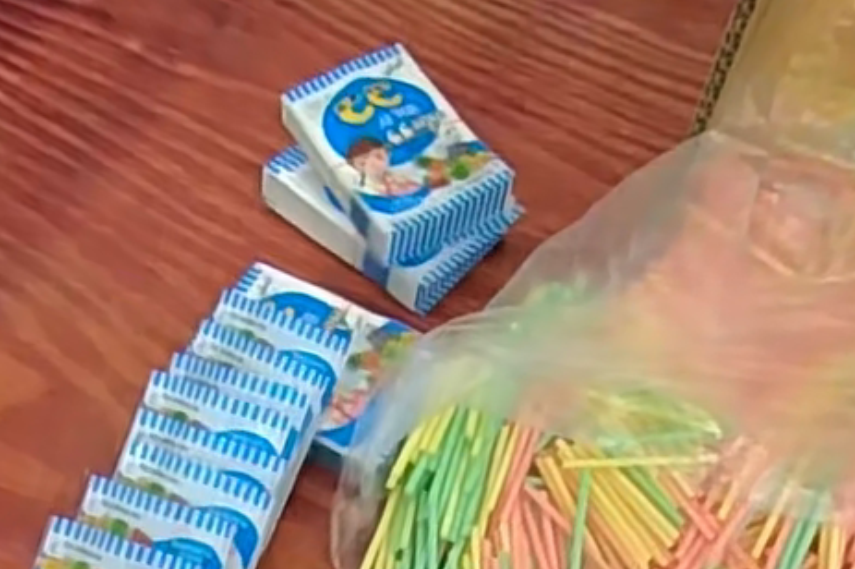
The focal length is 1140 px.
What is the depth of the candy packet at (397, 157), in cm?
55.1
